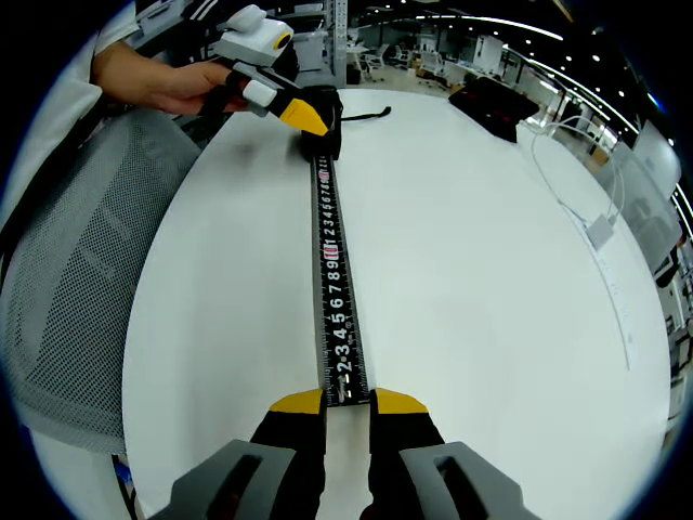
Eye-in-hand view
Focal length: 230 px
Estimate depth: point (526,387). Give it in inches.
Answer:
roughly 4.8 inches
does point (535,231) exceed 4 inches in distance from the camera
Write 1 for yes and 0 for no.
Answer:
1
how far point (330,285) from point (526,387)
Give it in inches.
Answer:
roughly 6.8 inches
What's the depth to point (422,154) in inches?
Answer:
roughly 10.1 inches
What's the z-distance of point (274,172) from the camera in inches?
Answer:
roughly 9.1 inches
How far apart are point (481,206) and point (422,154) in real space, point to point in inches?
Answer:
roughly 4.1 inches
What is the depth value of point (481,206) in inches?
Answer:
roughly 8.4 inches
